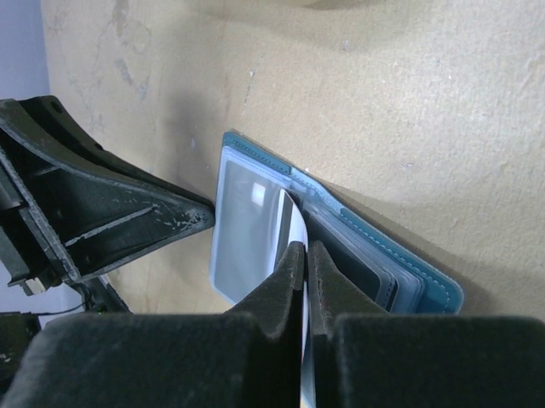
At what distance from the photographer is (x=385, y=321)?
0.03 meters

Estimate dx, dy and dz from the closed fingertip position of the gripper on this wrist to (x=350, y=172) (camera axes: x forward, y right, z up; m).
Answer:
(0.006, 0.019, 0.031)

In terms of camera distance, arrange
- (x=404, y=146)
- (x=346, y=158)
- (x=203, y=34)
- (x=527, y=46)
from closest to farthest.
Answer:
(x=527, y=46)
(x=404, y=146)
(x=346, y=158)
(x=203, y=34)

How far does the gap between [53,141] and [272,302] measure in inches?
6.83

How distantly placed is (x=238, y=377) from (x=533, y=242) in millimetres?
108

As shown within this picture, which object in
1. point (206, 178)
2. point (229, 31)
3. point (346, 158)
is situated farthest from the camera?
point (206, 178)

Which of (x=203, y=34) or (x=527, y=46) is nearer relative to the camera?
(x=527, y=46)

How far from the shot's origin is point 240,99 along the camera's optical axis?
0.680ft

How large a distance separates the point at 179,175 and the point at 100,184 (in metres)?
0.07

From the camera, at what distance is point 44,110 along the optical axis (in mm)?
221

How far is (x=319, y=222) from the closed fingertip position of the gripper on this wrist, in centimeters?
1.9

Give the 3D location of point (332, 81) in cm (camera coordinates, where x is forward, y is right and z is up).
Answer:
(15.5, 2.6, 5.2)

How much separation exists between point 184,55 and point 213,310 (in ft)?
0.58

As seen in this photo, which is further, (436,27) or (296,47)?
(296,47)

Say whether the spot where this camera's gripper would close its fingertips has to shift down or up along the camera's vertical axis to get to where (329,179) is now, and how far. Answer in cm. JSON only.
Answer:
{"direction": "up", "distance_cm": 2.9}

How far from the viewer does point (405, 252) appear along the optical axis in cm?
13.5

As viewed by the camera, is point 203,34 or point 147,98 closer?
point 203,34

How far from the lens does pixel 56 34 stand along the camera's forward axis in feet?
1.57

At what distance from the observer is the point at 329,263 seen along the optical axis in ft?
0.37

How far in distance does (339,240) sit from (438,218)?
44 millimetres

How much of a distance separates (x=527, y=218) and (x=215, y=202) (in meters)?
0.18

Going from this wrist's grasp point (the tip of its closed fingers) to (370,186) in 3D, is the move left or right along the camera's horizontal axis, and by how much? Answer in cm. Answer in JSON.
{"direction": "right", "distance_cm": 2.6}

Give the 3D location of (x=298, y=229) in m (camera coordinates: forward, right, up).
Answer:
(0.170, 0.012, -0.012)

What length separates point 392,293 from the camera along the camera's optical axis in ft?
0.46

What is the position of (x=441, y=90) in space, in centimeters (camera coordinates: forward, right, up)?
(11.9, 5.7, 3.8)

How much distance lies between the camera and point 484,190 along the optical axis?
0.369ft

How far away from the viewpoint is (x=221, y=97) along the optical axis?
221mm
